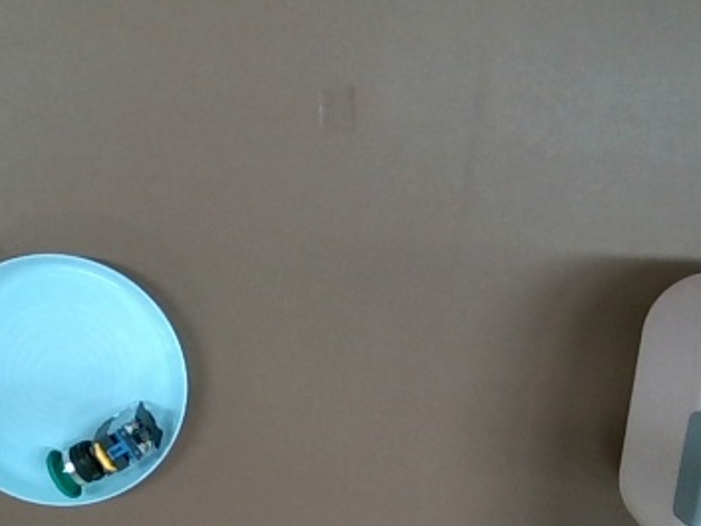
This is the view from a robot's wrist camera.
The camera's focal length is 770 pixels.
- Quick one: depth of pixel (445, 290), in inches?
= 22.0
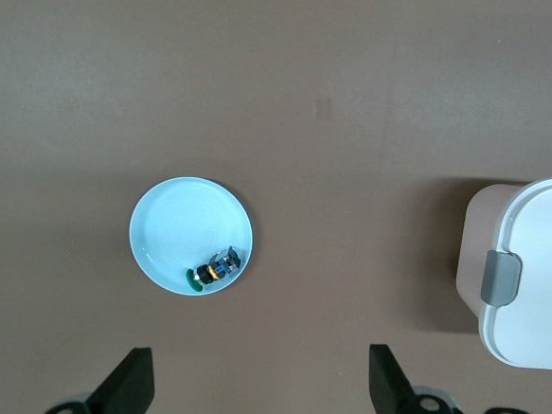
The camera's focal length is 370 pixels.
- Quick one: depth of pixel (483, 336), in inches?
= 17.1
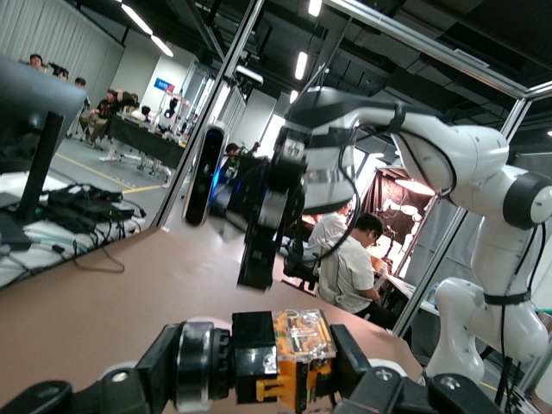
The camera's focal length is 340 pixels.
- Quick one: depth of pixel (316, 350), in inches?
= 5.2
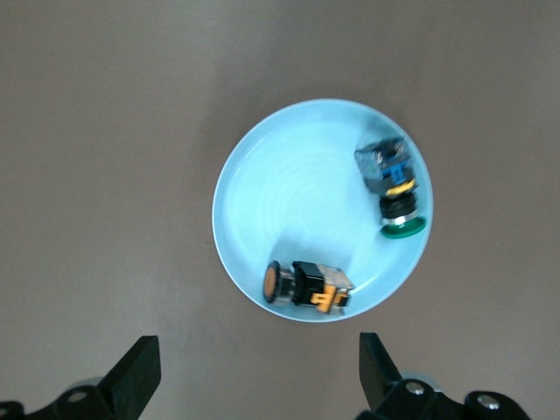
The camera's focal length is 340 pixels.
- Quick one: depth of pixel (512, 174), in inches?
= 12.4
